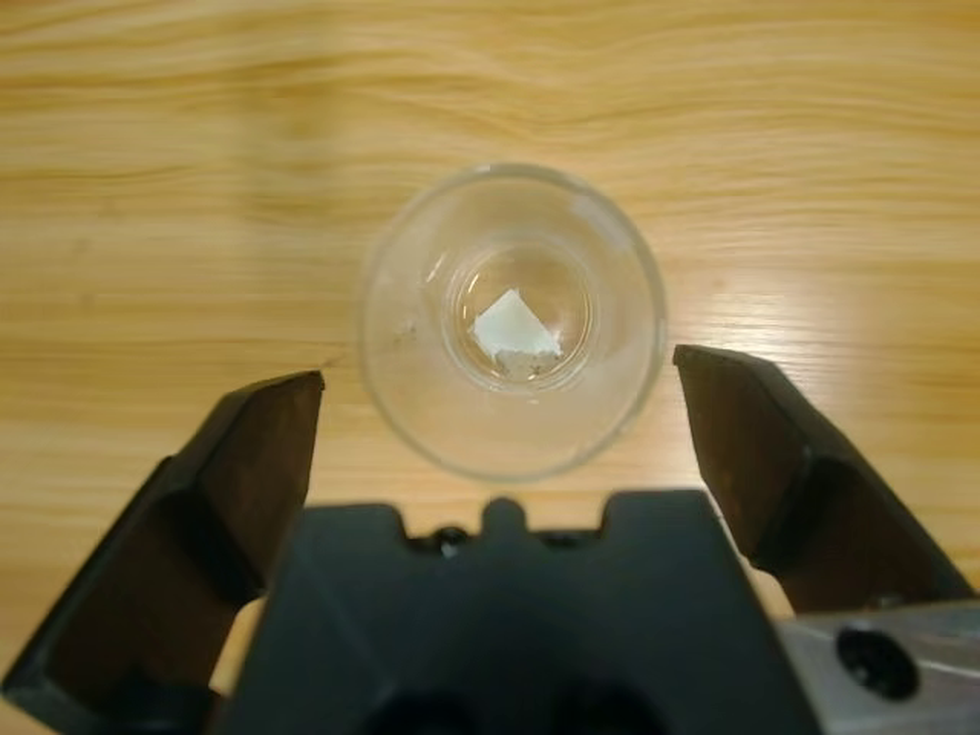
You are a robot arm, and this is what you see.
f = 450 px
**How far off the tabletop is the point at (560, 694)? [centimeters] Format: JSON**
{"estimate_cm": 15.6}

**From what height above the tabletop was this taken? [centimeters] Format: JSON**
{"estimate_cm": 18.8}

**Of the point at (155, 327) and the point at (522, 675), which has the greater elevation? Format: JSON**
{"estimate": "point at (522, 675)"}

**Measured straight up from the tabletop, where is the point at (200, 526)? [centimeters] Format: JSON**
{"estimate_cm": 12.7}

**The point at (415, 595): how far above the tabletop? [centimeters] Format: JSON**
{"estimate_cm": 14.8}

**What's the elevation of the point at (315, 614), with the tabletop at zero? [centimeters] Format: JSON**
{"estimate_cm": 15.1}

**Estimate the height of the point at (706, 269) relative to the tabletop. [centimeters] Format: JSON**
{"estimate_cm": 0.0}

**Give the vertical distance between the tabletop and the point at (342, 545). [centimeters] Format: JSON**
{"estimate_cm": 14.3}

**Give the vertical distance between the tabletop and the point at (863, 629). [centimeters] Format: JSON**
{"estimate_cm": 14.5}

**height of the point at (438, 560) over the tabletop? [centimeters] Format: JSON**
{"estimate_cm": 14.4}

